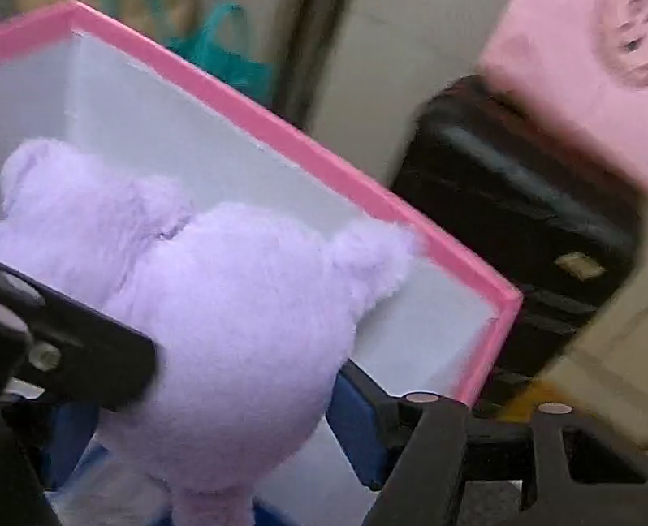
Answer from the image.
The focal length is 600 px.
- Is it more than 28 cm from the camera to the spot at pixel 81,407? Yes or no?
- No.
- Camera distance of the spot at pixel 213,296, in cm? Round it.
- 13 cm.
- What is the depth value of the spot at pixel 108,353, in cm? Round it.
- 11 cm.
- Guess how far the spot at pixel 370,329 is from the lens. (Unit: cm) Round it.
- 23 cm.
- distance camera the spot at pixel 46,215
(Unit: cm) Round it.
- 13 cm.
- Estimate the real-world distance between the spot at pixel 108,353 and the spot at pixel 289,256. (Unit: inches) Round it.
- 2 in.
